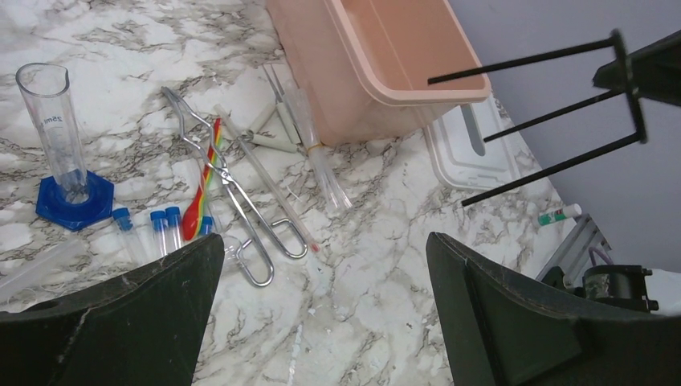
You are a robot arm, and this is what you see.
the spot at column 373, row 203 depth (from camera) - 46.8 cm
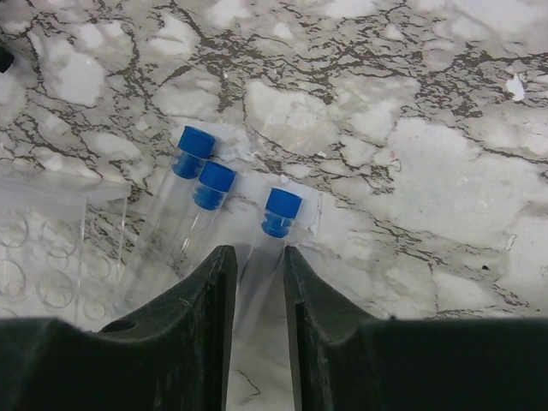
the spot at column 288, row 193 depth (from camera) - 14.5 cm
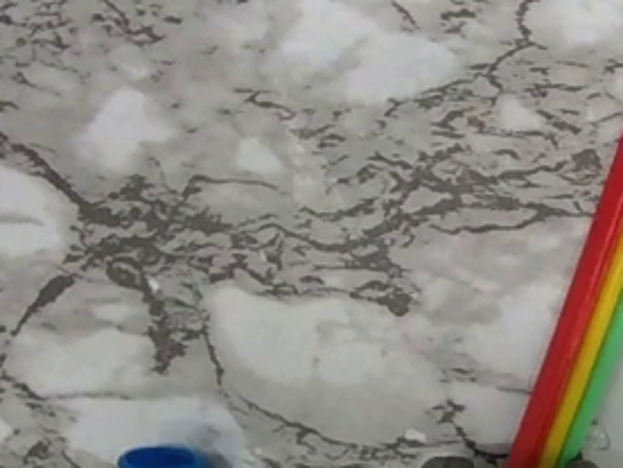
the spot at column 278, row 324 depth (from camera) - 16.2 cm
